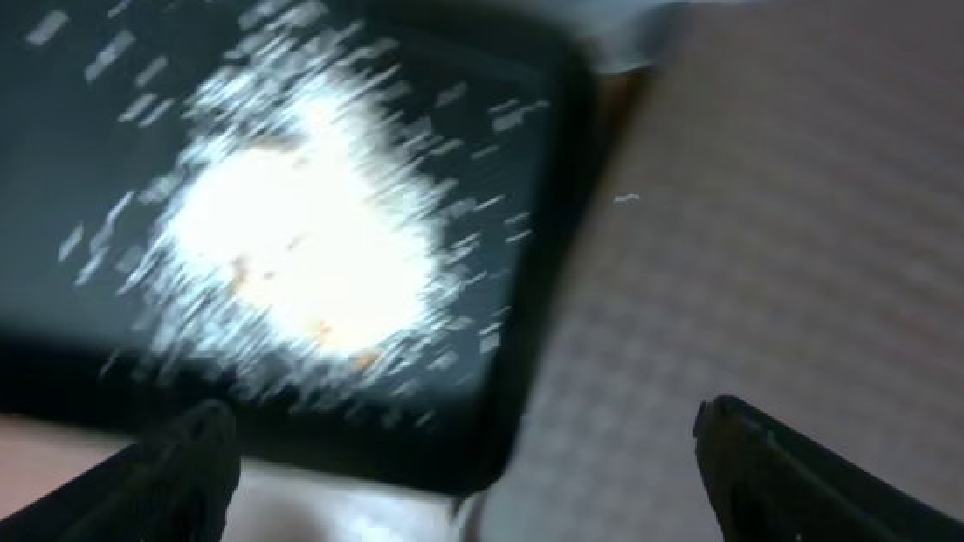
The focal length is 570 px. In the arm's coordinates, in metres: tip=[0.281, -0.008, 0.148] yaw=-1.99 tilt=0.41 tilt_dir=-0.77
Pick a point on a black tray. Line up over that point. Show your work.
Black tray: pixel (6, 263)
Spot straight below the gripper: (409, 279)
Error right in the picture ≈ -0.164 m
Error up in the picture ≈ 0.008 m
Picture right, in the arm's axes = (cos(yaw), sin(yaw)) = (cos(-1.99), sin(-1.99)) = (-0.407, -0.913)
Picture up, in the arm's axes = (-sin(yaw), cos(yaw)) = (0.913, -0.407)
Move = error right × picture right + error up × picture up = -0.164 × (-0.407, -0.913) + 0.008 × (0.913, -0.407) = (0.074, 0.146) m
New position = tip + move = (0.281, -0.008) + (0.074, 0.146) = (0.355, 0.138) m
Distance to move = √(0.074² + 0.146²) = 0.164 m
Lined up before moving (within 0.02 m)? 0.164 ≥ 0.02, so no
